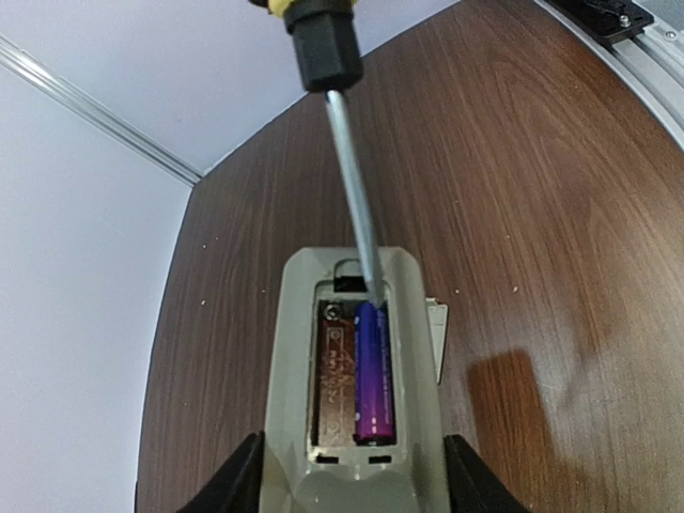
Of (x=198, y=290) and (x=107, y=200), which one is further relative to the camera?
(x=107, y=200)

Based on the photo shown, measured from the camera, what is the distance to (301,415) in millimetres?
86

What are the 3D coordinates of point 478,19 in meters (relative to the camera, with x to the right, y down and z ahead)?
(0.161, -0.315, 0.365)

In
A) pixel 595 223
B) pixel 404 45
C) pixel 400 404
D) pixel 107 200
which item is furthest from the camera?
pixel 107 200

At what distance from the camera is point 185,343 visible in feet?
1.50

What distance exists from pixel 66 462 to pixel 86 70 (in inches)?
27.60

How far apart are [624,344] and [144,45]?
0.76m

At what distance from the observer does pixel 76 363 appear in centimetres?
43.7

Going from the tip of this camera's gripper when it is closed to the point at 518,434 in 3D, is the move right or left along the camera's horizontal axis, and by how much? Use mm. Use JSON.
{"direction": "right", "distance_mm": 96}

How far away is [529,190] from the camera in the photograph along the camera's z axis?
0.784 feet

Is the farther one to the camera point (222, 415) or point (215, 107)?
point (215, 107)

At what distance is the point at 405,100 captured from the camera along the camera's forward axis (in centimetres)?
37.6

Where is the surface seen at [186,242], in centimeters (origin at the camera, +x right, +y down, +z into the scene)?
(-30.0, -4.5, 60.7)

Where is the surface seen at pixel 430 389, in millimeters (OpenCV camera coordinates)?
(22, 34, 94)

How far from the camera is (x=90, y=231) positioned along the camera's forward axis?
0.53 m

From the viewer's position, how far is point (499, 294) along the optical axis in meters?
0.22

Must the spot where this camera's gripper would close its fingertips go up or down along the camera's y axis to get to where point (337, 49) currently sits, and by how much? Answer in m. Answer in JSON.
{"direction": "up", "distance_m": 0.094}

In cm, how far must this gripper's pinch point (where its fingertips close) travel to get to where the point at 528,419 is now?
13.7

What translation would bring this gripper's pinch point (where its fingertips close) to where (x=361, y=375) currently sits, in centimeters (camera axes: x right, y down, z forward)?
(0.2, -2.4, 0.1)

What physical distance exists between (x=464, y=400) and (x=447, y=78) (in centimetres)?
32.6

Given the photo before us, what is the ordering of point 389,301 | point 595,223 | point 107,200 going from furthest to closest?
point 107,200 → point 595,223 → point 389,301

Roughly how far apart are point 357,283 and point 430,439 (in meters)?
0.05

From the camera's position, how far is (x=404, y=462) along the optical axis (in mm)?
77

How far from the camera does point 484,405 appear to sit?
199mm

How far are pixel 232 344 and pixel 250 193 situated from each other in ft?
0.77

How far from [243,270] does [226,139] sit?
0.40 metres
